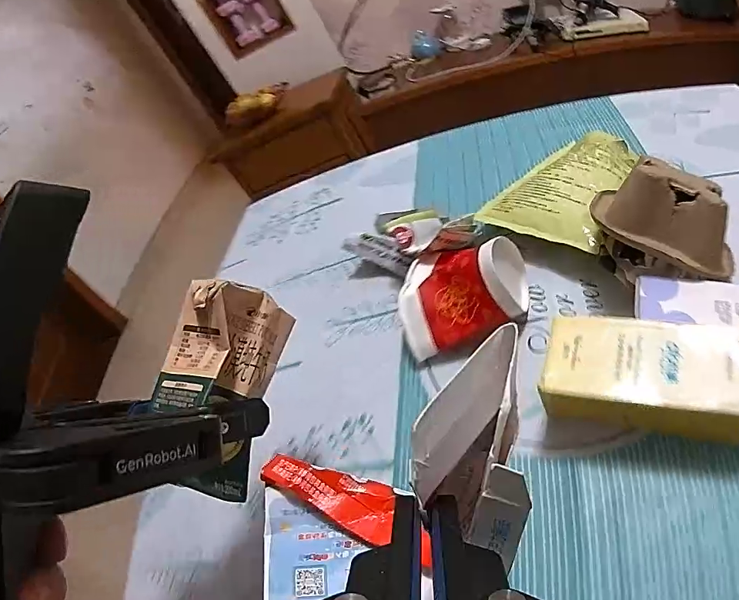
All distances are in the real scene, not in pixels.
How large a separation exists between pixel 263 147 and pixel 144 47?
219.8 centimetres

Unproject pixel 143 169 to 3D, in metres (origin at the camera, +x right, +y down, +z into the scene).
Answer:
(-1.513, -0.929, 2.878)

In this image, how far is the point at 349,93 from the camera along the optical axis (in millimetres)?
1848

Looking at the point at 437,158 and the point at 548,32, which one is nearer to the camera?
the point at 437,158

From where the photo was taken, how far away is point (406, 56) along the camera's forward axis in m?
2.072

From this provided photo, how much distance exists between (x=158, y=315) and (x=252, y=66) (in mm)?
1278

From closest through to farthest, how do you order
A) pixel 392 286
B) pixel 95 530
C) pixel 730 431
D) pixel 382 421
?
pixel 730 431, pixel 382 421, pixel 392 286, pixel 95 530

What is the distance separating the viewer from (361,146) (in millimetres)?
1835

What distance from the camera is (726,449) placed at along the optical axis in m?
0.212

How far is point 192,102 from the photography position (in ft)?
10.982

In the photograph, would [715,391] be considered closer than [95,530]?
Yes

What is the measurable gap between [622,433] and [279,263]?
39.7 cm

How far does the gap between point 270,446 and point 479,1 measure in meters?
2.204

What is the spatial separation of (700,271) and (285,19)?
2116 mm

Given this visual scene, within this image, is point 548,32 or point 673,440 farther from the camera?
point 548,32

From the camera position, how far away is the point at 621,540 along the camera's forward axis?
0.682 feet

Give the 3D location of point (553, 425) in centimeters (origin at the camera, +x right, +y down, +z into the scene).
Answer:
(11.4, 7.6, 27.3)

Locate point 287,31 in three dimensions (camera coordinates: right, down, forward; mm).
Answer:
(-387, -1227, 1891)

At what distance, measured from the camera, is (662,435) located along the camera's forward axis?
23.7cm

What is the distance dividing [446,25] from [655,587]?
90.27 inches

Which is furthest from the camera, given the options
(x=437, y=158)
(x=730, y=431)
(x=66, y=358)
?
(x=66, y=358)

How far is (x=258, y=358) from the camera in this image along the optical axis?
217mm

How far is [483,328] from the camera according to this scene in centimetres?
32.3
